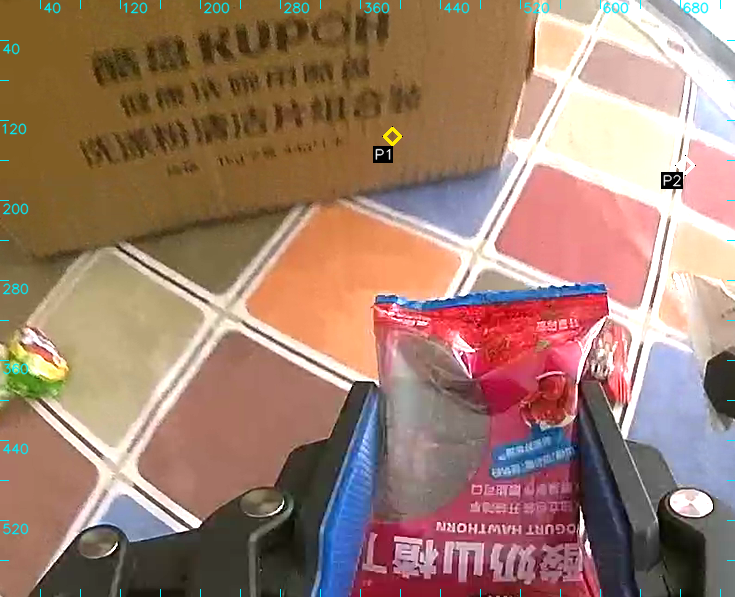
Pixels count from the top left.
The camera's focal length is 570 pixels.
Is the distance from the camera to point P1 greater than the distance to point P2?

No

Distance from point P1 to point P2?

0.166m

